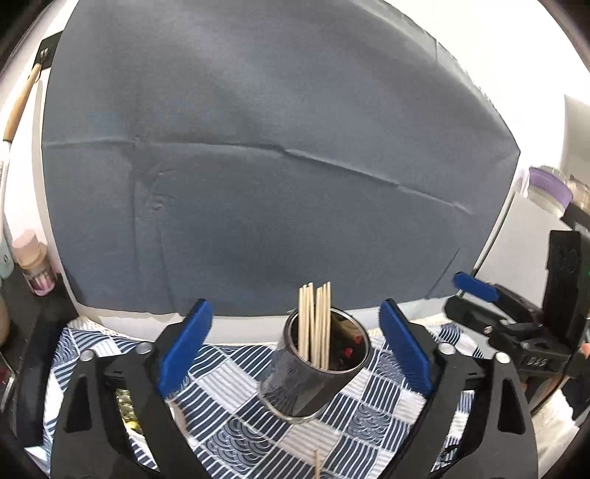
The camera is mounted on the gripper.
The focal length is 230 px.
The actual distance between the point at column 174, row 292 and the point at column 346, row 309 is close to 0.37m.
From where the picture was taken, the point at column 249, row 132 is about 0.25m away.
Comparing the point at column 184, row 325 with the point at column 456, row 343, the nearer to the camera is the point at column 184, row 325.
